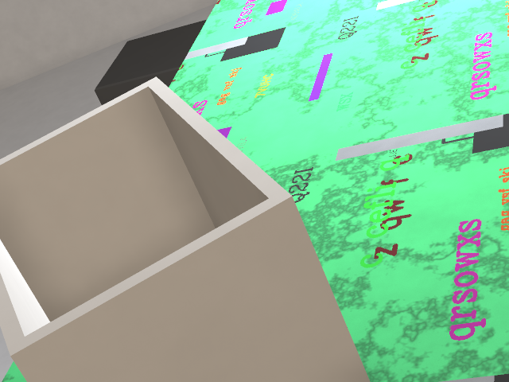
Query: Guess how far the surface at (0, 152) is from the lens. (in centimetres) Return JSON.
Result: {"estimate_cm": 370.5}
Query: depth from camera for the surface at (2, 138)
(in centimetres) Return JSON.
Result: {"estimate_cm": 380.7}
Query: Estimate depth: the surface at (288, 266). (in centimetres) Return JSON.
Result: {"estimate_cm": 67.5}
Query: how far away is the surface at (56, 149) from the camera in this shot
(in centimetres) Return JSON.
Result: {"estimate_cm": 89.1}
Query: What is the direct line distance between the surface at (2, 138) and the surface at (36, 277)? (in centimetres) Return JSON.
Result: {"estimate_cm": 298.5}
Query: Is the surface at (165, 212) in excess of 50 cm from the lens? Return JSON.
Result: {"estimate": true}
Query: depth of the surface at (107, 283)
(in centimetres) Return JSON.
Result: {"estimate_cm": 95.6}
